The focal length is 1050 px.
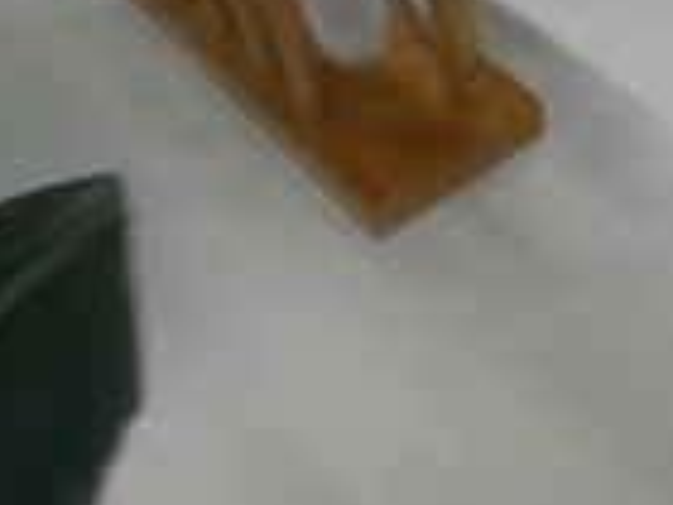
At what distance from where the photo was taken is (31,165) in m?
0.37

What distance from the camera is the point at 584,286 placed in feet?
0.95

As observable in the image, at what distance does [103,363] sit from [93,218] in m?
0.01

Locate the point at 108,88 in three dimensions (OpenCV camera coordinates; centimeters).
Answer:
(-7.9, -5.9, 38.9)

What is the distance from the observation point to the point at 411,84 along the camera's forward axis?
0.34m

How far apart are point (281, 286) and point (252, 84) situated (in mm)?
78

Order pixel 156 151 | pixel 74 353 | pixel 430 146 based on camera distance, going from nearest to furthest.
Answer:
pixel 74 353 < pixel 430 146 < pixel 156 151

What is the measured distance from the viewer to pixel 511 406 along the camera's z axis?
272 mm

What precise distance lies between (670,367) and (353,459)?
0.09 meters

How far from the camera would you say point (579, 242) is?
300 millimetres

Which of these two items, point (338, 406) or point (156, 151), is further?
point (156, 151)

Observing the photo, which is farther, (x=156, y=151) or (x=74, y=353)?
(x=156, y=151)

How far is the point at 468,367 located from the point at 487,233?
4.7cm

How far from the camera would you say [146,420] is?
0.29 meters

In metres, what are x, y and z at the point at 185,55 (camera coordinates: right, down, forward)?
(-0.054, -0.073, 0.393)

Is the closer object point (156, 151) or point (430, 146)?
point (430, 146)

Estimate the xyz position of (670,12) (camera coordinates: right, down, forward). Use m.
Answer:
(0.120, -0.086, 0.357)

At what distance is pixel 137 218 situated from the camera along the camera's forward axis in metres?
0.34

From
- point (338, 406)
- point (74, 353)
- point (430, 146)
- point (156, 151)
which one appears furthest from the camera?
point (156, 151)

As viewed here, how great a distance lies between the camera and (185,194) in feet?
1.14

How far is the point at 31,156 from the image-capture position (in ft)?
1.23

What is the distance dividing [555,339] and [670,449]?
44 mm
